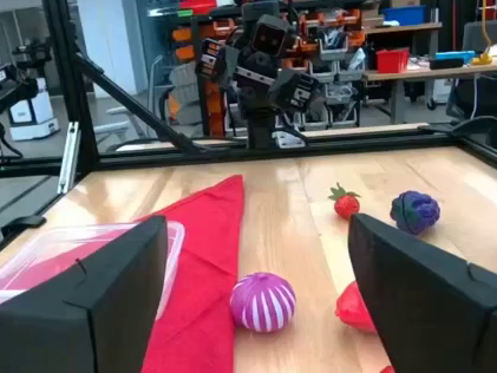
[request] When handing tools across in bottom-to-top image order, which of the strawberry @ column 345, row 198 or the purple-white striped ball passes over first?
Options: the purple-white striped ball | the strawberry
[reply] the purple-white striped ball
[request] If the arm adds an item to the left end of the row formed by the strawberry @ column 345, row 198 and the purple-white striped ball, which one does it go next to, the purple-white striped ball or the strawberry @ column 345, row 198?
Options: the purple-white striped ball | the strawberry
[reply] the purple-white striped ball
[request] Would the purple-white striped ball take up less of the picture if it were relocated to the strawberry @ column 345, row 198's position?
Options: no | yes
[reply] yes
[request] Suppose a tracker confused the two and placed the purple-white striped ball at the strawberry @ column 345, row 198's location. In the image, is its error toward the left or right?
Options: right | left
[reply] right
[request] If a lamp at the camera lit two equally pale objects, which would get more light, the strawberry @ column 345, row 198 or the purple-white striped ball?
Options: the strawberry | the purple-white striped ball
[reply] the purple-white striped ball
